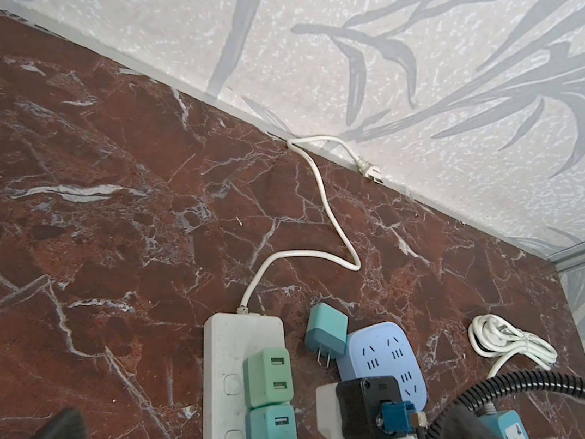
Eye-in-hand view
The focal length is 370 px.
If the photo were flipped upside down, which of the teal plug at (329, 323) or the teal charger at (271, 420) would end up nearer the top edge? the teal charger
Which would a lidar pulse from the camera bounce back from sooner: the teal plug or the teal charger? the teal charger
Imagine walking toward the camera from a point far beyond both objects along its line of sight. Which would you reach second, the teal charger or the teal plug? the teal charger
